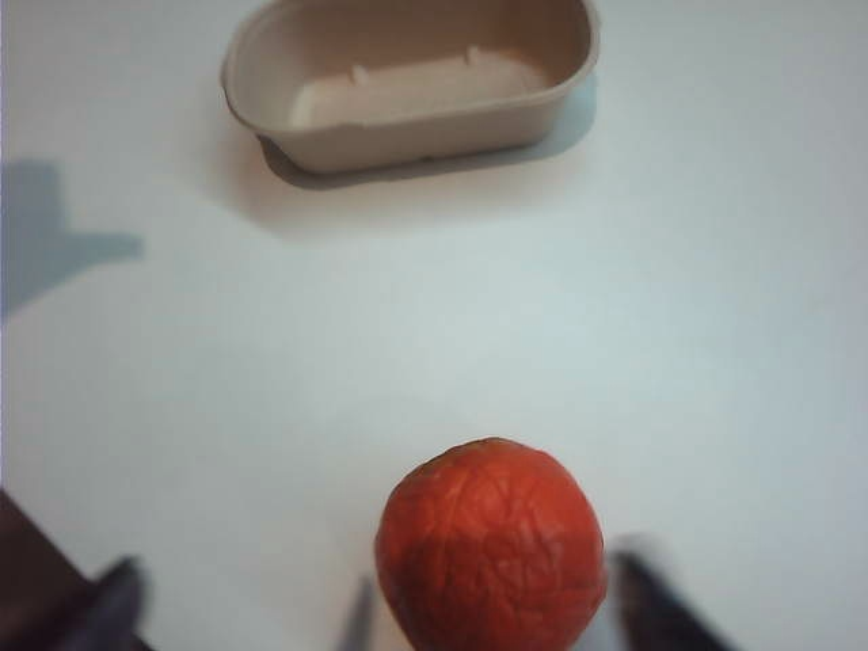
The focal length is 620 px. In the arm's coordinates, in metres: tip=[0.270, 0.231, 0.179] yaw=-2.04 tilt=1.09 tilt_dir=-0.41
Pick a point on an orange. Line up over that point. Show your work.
Orange: pixel (491, 543)
Going straight down, the gripper lands at: (442, 623)
Gap right in the picture ~ 0.014 m
Gap up in the picture ~ 0.021 m
Picture right, in the arm's axes = (cos(yaw), sin(yaw)) = (cos(-2.04), sin(-2.04)) = (-0.452, -0.892)
Picture up, in the arm's axes = (-sin(yaw), cos(yaw)) = (0.892, -0.452)
Move = gap right * picture right + gap up * picture up = 0.014 * (-0.452, -0.892) + 0.021 * (0.892, -0.452) = (0.012, -0.022) m
Goal = tip + move = (0.270, 0.231) + (0.012, -0.022) = (0.282, 0.209) m
Distance to move = sqrt(0.012**2 + (-0.022)**2) = 0.025 m
Lined up before moving (within 0.02 m)? 0.025 >= 0.02, so no
